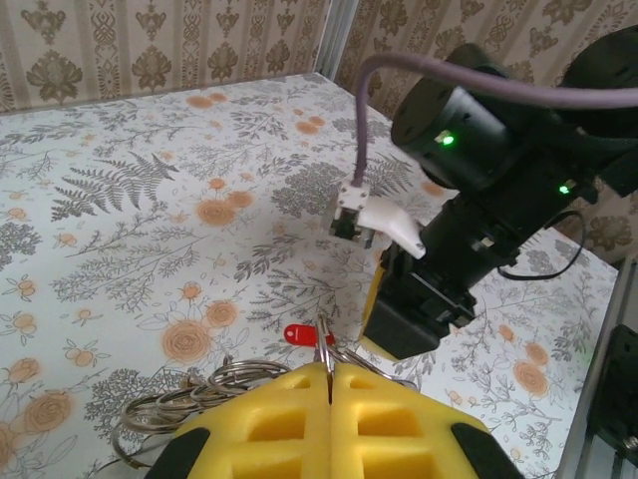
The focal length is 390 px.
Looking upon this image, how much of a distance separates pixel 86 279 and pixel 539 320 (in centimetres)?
51.7

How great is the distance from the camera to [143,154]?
0.502 m

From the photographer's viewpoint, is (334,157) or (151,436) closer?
(151,436)

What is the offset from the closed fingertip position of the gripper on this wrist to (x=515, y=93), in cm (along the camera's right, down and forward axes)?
(8.5, -10.0, 7.8)

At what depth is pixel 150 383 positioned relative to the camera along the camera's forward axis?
1.003 feet

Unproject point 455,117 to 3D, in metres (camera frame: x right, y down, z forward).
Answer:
(0.072, -0.066, 0.208)

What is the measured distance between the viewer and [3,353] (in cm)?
29.1

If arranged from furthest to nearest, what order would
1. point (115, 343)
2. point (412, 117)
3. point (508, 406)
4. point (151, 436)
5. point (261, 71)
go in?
point (261, 71) > point (508, 406) > point (115, 343) > point (151, 436) > point (412, 117)

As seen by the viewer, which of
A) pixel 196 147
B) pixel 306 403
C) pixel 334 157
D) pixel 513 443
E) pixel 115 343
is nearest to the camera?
pixel 306 403

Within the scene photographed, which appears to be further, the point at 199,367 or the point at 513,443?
the point at 513,443

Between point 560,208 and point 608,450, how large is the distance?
0.306 m

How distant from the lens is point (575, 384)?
1.418 feet

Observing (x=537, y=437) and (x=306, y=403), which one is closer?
(x=306, y=403)

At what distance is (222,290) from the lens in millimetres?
388

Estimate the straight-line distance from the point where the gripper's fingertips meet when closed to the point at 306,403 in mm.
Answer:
22

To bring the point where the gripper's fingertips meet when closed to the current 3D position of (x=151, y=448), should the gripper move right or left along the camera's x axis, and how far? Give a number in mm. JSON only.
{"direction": "left", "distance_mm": 124}

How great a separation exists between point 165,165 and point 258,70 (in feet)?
1.307

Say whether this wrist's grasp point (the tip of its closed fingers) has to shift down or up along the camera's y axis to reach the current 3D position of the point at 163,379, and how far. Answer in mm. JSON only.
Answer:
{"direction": "down", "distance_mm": 78}

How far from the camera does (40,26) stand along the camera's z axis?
0.484 m

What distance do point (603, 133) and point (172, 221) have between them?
0.394 metres

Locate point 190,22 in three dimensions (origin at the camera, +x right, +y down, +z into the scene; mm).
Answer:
(-213, -353, 624)

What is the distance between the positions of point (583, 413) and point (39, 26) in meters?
0.781

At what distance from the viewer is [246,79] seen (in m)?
0.790

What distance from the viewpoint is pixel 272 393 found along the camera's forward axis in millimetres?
76

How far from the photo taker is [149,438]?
0.913 ft

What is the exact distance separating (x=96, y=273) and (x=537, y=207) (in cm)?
36.9

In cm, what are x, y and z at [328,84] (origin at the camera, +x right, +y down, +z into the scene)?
(1.3, -34.0, 84.6)
